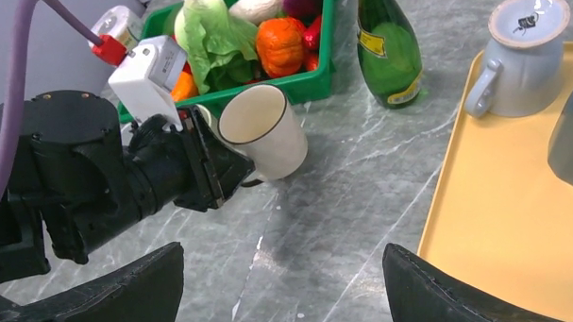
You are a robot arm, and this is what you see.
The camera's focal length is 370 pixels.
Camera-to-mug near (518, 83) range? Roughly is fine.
about 0.37 meters
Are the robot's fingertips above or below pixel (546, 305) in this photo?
above
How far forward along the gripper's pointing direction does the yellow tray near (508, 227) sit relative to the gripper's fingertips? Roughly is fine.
about 0.14 meters
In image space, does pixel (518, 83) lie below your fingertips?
no
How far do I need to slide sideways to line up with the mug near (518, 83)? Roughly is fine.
right: 0.23 meters
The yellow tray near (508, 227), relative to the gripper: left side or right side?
right
